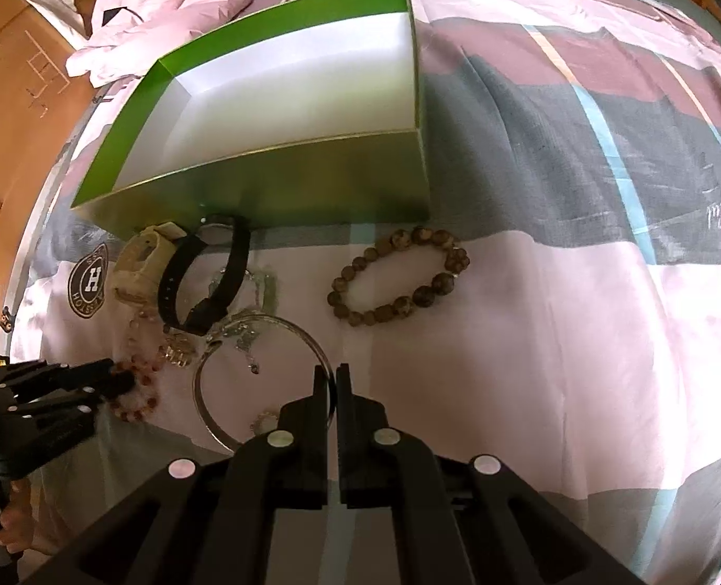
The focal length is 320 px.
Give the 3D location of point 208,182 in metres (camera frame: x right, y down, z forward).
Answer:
(-0.080, -0.059, 0.152)

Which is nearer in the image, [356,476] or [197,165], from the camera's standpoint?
[356,476]

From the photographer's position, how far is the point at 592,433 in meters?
0.12

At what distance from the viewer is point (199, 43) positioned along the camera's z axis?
227 mm

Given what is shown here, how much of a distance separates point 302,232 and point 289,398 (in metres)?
0.10

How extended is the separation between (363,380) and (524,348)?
0.08 m

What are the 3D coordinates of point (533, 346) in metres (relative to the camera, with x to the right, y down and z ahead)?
(0.086, 0.026, 0.143)

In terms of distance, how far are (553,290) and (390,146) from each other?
4.29 inches

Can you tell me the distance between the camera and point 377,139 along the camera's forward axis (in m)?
0.12

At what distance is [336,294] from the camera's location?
0.18 meters

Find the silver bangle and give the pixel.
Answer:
(286, 327)

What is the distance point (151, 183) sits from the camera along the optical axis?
14.9cm

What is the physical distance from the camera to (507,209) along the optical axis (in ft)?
0.55

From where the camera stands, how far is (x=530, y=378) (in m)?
0.14

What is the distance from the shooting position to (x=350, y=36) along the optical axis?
0.22 m

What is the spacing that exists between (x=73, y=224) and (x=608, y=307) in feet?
1.82

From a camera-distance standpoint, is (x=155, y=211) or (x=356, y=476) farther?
(x=155, y=211)

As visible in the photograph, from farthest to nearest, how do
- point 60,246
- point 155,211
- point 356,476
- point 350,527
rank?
point 60,246, point 155,211, point 350,527, point 356,476
